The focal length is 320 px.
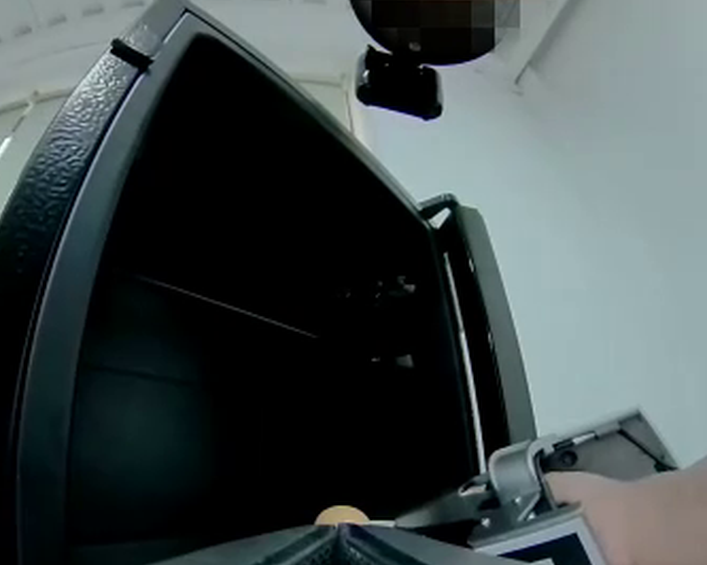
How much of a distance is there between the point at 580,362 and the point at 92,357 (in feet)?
4.31

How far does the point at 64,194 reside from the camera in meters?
0.10

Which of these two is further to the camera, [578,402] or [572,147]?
[572,147]

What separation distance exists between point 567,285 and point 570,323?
0.16m

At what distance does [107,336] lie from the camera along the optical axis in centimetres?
35.4

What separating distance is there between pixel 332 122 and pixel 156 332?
34.7 centimetres

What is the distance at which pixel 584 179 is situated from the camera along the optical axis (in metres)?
1.44

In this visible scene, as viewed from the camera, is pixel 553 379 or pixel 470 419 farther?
pixel 553 379

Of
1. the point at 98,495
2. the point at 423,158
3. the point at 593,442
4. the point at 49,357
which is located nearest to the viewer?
the point at 49,357

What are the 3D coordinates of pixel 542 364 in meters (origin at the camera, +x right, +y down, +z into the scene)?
(0.622, 0.238, 0.947)

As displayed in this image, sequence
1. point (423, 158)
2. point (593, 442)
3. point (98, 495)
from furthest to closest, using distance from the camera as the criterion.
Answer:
point (423, 158) → point (98, 495) → point (593, 442)

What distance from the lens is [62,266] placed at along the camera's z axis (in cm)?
8.9

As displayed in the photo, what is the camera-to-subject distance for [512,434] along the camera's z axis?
0.29m

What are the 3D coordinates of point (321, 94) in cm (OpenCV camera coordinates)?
(-15.2, -98.0, 163.2)

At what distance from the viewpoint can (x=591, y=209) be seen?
1347 millimetres

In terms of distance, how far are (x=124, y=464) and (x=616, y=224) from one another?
1.92m

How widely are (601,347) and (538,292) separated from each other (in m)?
0.33

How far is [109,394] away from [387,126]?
1370 millimetres

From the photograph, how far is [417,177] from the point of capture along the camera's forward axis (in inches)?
48.14

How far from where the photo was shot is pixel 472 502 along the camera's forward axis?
0.18 m

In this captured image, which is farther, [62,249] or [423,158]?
[423,158]

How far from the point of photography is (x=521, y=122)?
1.55m

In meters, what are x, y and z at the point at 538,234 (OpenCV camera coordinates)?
(0.713, -0.213, 1.200)
